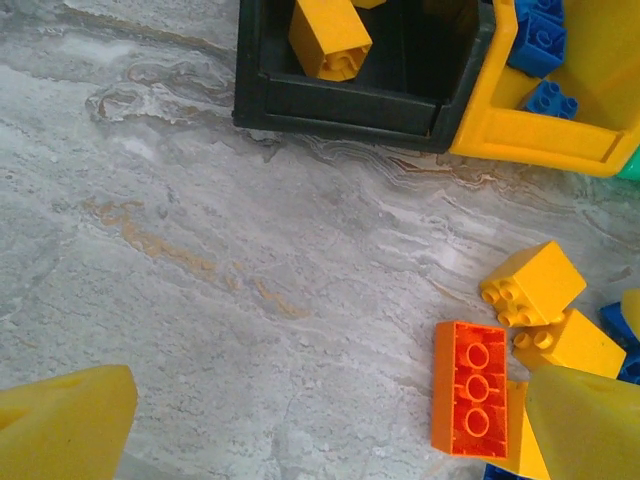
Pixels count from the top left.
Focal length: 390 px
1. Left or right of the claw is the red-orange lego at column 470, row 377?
For the red-orange lego at column 470, row 377, it's right.
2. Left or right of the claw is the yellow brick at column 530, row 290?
For the yellow brick at column 530, row 290, it's right.
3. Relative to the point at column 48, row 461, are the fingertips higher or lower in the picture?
The fingertips are higher in the picture.
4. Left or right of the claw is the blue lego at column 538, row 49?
For the blue lego at column 538, row 49, it's right.
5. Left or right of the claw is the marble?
For the marble, it's left.
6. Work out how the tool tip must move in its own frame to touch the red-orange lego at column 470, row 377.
Move 7.2 centimetres right, 7.6 centimetres down and 8.1 centimetres forward.
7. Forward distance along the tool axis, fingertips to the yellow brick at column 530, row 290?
10.9 centimetres from the fingertips.
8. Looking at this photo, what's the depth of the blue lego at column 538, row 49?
The depth is 26.7 centimetres.
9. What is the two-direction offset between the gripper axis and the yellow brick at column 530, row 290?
The in-plane displacement from the gripper axis to the yellow brick at column 530, row 290 amounts to 10.7 centimetres right and 4.2 centimetres down.
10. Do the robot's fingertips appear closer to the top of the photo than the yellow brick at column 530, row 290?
No.
